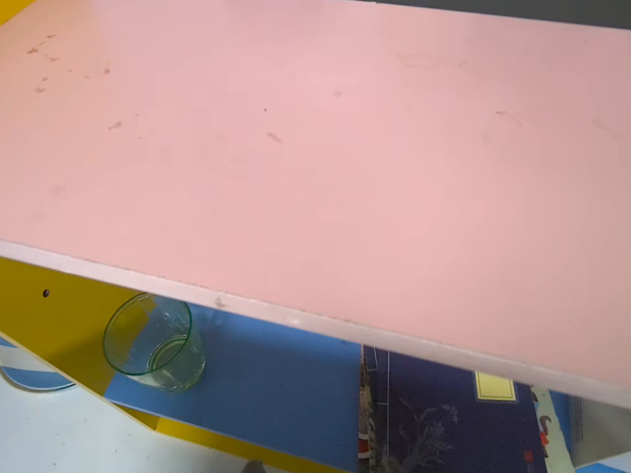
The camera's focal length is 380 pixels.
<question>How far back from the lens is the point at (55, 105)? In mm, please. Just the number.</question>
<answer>185</answer>
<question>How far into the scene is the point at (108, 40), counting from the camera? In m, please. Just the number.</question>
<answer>0.22</answer>
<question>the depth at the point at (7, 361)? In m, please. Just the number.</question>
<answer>0.52</answer>
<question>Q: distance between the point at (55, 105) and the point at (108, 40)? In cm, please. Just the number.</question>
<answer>6</answer>
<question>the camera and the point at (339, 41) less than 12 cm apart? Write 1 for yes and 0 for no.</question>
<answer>0</answer>
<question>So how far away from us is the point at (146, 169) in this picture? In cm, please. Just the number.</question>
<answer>16</answer>
